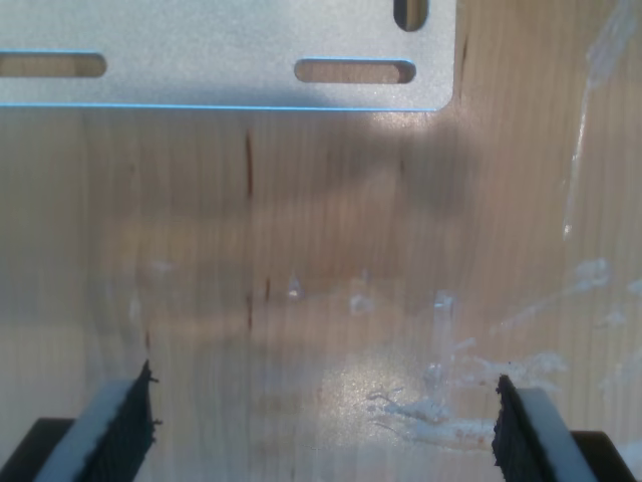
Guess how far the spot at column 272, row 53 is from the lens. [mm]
Roughly 142 millimetres

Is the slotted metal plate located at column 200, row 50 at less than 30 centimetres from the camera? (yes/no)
Yes

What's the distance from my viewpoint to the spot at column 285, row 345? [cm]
Roughly 16.5 centimetres

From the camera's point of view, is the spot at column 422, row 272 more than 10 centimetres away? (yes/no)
Yes

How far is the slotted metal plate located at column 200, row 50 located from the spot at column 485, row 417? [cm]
Roughly 12.6 centimetres

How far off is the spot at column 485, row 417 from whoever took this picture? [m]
Roughly 0.178 metres

